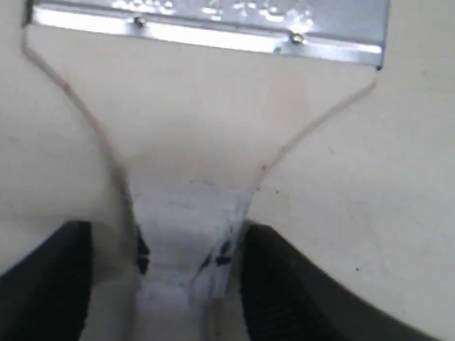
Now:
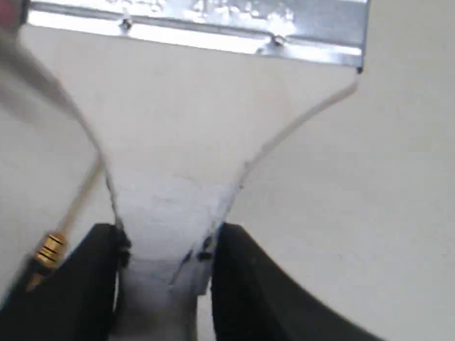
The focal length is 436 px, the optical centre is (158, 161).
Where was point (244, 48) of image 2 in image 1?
moved
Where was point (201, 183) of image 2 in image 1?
moved
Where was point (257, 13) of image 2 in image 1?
moved
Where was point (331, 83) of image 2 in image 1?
moved
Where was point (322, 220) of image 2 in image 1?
out of view
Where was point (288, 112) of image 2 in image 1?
moved
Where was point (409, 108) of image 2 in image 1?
out of view
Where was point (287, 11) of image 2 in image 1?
moved
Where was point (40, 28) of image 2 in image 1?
moved
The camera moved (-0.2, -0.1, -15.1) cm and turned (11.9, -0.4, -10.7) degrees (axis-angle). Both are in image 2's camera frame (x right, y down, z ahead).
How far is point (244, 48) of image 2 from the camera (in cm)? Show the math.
Same point in image 1: it moved, so can't triangulate
Depth by eye: about 9.4 cm
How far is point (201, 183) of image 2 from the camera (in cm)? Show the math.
Same point in image 1: it moved, so can't triangulate
Depth by eye: about 9.7 cm
